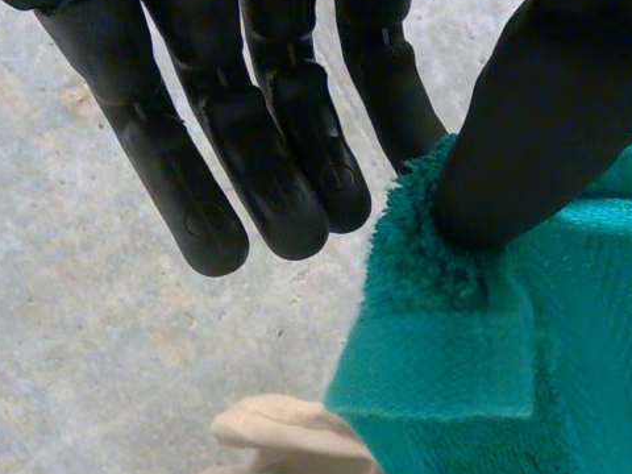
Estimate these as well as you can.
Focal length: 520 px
the point at (150, 253) z distance from camera: 53 cm.
camera range to the point at (162, 308): 54 cm.
the point at (265, 250) camera distance: 56 cm.
